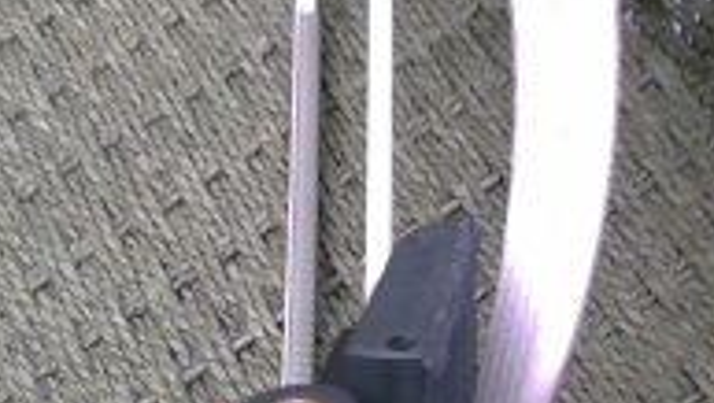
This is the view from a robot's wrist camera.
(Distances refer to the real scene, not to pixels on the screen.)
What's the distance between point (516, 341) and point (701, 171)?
13.0 cm
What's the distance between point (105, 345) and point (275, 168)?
6.2 cm
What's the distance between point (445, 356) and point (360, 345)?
0.8 cm
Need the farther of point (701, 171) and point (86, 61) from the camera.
Point (86, 61)
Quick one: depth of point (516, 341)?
9.0 cm
